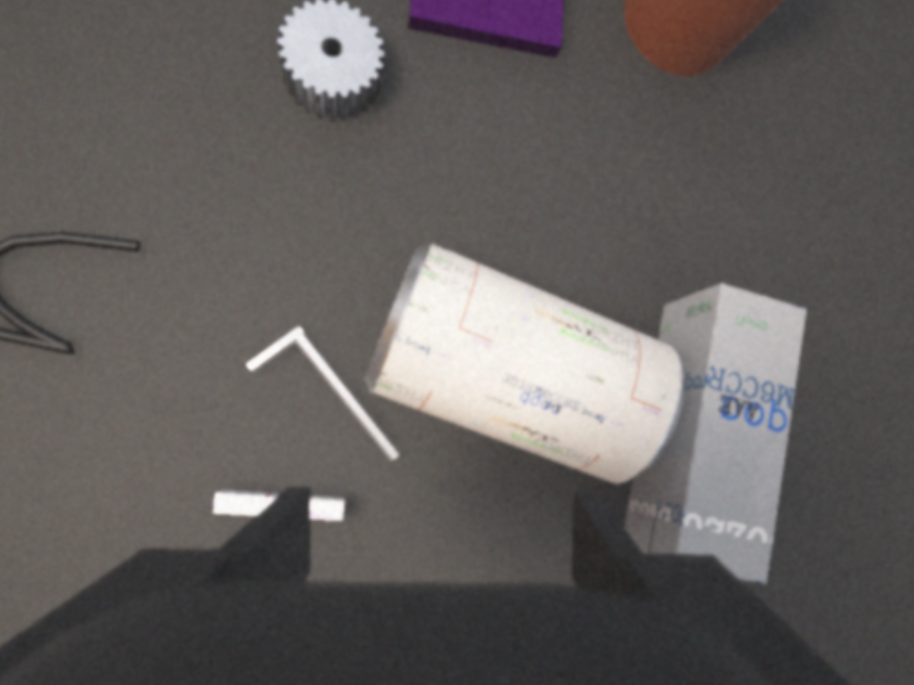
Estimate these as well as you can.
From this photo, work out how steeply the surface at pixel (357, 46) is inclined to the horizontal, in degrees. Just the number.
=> 0
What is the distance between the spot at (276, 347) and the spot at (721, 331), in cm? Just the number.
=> 19
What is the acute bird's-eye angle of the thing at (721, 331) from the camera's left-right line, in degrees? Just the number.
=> 77
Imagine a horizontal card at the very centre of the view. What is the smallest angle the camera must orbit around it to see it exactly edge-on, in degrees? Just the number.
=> 77
